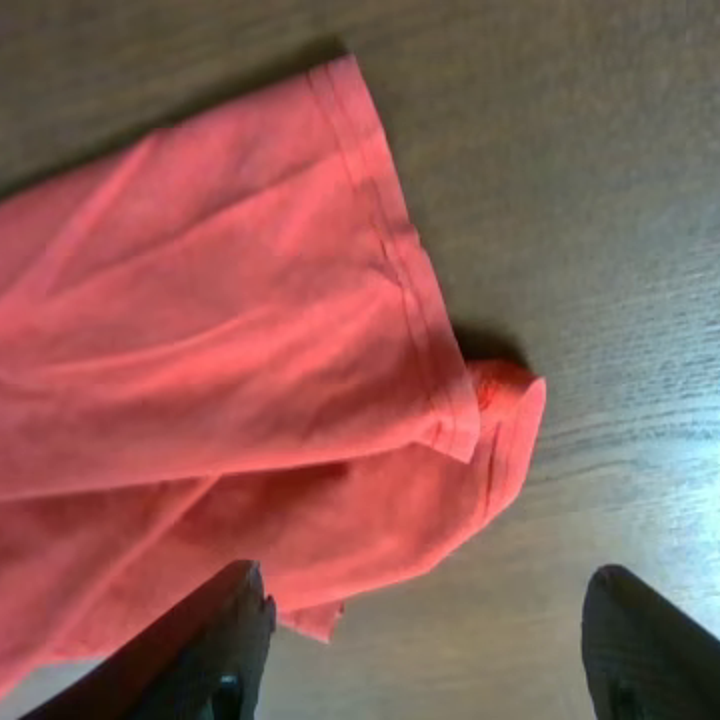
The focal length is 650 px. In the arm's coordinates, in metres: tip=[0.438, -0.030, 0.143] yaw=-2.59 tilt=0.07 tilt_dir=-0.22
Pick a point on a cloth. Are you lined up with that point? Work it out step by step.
Cloth: at (135, 387)
Going straight down, the gripper lands at: (447, 301)
Gap right in the picture ≈ -0.119 m
Gap up in the picture ≈ -0.035 m
Picture right, in the arm's axes = (cos(yaw), sin(yaw)) = (cos(-2.59), sin(-2.59)) = (-0.852, -0.524)
Picture up, in the arm's axes = (-sin(yaw), cos(yaw)) = (0.524, -0.852)
Move = gap right · picture right + gap up · picture up = -0.119 · (-0.852, -0.524) + (-0.035) · (0.524, -0.852) = (0.083, 0.092) m
New position = tip + move = (0.438, -0.030) + (0.083, 0.092) = (0.521, 0.062) m
Distance to move = √(0.083² + 0.092²) = 0.124 m
Lined up (within 0.02 m)? 0.124 ≥ 0.02, so no
